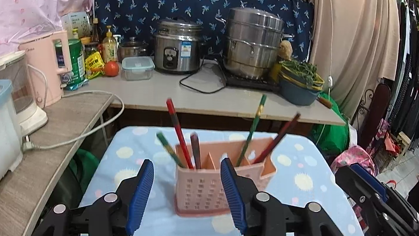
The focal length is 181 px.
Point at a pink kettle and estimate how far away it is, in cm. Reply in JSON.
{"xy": [49, 65], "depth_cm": 46.2}
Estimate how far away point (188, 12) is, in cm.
95.4
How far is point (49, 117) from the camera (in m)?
0.450
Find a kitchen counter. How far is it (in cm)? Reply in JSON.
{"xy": [156, 95], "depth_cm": 67.5}
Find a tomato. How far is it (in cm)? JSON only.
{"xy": [111, 69], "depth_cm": 79.0}
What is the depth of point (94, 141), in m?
0.657
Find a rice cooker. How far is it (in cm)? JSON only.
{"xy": [177, 46], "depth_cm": 78.9}
